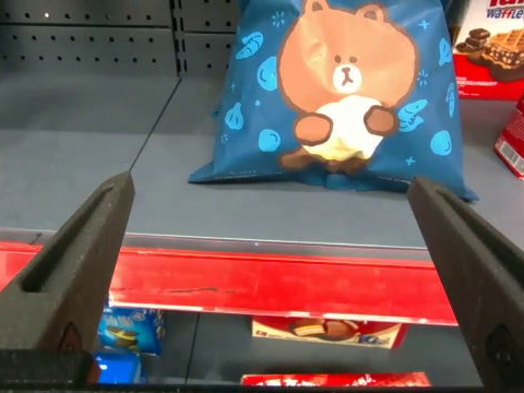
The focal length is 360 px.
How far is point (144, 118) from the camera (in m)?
0.374
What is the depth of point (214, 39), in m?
0.448
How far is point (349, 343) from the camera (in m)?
0.636
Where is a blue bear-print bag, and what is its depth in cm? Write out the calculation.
Pixel: (341, 119)
Opposite edges: (225, 85), (457, 100)
Size in pixels = √((457 − 225)² + (100 − 85)²) = 232 px
Actual size ≈ 16.3 cm
Depth = focal length × actual size ÷ size in pixels = 360 × 16.3 ÷ 232 = 25.3 cm
